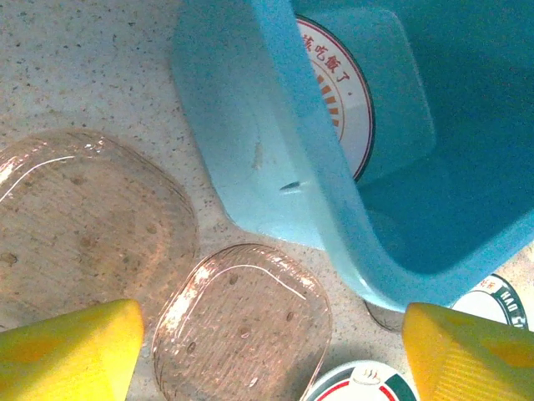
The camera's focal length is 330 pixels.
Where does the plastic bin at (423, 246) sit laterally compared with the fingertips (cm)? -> right 7.4
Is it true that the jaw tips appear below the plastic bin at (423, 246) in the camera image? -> yes
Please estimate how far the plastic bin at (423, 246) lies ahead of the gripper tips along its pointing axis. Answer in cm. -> 6.5
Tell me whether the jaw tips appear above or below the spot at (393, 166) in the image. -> below
